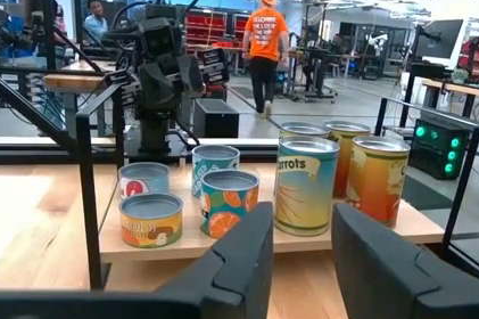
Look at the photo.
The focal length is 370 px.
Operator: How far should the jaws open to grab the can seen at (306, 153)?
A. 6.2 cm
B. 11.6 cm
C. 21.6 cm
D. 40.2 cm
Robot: A
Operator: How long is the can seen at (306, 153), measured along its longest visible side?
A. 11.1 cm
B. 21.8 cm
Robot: A
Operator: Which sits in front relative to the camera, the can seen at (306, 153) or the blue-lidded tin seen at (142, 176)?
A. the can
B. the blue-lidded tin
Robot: A
